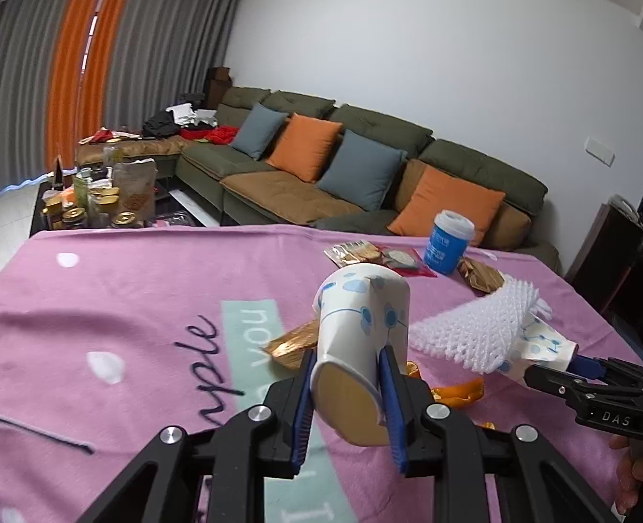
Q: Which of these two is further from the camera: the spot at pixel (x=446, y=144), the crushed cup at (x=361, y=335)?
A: Of the spot at pixel (x=446, y=144) and the crushed cup at (x=361, y=335), the more remote from the camera is the spot at pixel (x=446, y=144).
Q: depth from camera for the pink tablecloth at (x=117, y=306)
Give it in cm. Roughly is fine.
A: The pink tablecloth at (x=117, y=306) lies at roughly 19 cm from the camera.
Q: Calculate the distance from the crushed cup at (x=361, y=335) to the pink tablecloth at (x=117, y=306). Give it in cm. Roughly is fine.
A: The pink tablecloth at (x=117, y=306) lies at a distance from the crushed cup at (x=361, y=335) of about 20 cm.
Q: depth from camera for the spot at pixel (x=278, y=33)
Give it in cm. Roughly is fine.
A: The depth of the spot at pixel (x=278, y=33) is 228 cm.
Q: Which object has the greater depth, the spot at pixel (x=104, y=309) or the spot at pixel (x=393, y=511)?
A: Of the spot at pixel (x=104, y=309) and the spot at pixel (x=393, y=511), the camera is farther from the spot at pixel (x=104, y=309).
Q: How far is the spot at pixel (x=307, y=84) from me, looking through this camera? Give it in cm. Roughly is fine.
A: From where the picture was taken, the spot at pixel (x=307, y=84) is about 219 cm away.
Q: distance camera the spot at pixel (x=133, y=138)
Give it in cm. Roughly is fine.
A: Relative to the camera, the spot at pixel (x=133, y=138) sits at a depth of 192 cm.
